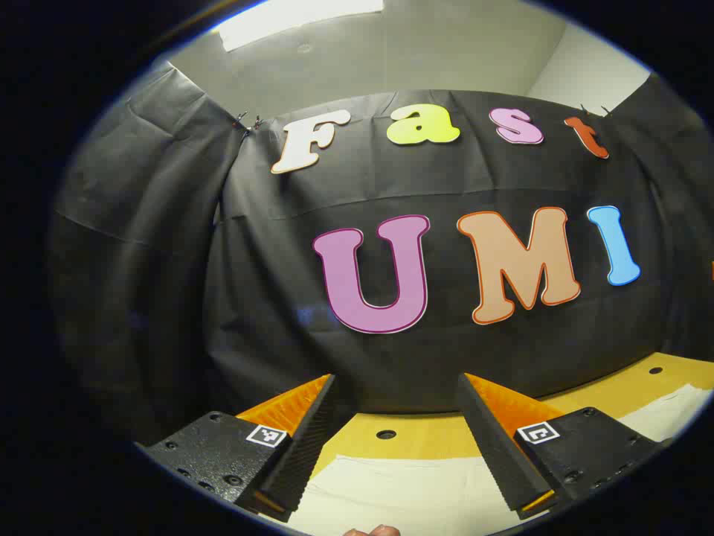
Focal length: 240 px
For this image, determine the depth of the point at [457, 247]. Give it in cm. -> Maybe 50.8 centimetres.
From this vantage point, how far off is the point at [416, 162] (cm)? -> About 56.0 centimetres.
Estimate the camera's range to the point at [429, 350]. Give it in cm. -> The camera is 52.8 centimetres from the point at [429, 350].
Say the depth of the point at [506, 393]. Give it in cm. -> Close to 8.9 centimetres.
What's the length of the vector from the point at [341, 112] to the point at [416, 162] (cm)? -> ~34.1 centimetres
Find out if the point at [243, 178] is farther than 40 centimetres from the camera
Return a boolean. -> true
